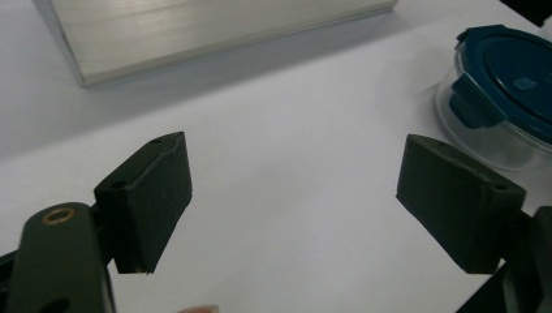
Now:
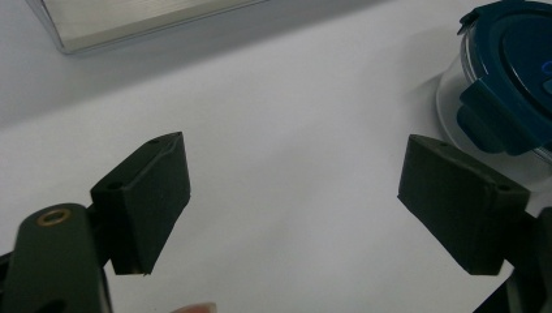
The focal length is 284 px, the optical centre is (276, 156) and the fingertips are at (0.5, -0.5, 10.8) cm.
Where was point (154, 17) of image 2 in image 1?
[165, 55]
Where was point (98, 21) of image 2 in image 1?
[115, 59]
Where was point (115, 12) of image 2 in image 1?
[130, 51]
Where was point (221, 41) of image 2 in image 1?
[227, 75]
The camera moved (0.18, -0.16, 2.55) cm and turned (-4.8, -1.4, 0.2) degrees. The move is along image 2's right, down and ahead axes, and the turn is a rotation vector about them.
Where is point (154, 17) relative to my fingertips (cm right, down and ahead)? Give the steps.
Same point in image 1: (165, 55)
Lens distortion: small
With the camera's turn undone = (165, 55) rotated by (4.8, 1.4, -0.2) degrees = (169, 29)
Parallax in x = 169 - 154 = 15 px
Pixels from centre = 169 - 276 = -107 px
Depth = (focal length · move right - pixels from centre · move ahead) / parallax = (284 · 0.18 - (-107) · 2.55) / 15 = (51.12 - (-272.85)) / 15 = 323.97 / 15 = 21.6 cm
Right of the camera ≈ -9.4 cm
Down from the camera ≈ -10.7 cm
From the fingertips = (right, down, depth) - fingertips = (-9.4, -10.7, 21.6) - (0.5, -0.5, 10.8) = (-9.9, -10.2, 10.8) cm
Between the fingers? no
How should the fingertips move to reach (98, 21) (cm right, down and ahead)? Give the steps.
Same point in image 1: (115, 59)
Lens distortion: small
With the camera's turn undone = (115, 59) rotated by (4.8, 1.4, -0.2) degrees = (119, 34)
Parallax in x = 119 - 98 = 21 px
Pixels from centre = 119 - 276 = -157 px
Depth = (focal length · move right - pixels from centre · move ahead) / parallax = (284 · 0.18 - (-157) · 2.55) / 21 = (51.12 - (-400.35)) / 21 = 451.47 / 21 = 21.5 cm
Right of the camera ≈ -13.7 cm
Down from the camera ≈ -10.4 cm
From the fingertips = (right, down, depth) - fingertips = (-13.7, -10.4, 21.5) - (0.5, -0.5, 10.8) = (-14.2, -9.9, 10.7) cm
Between the fingers? no
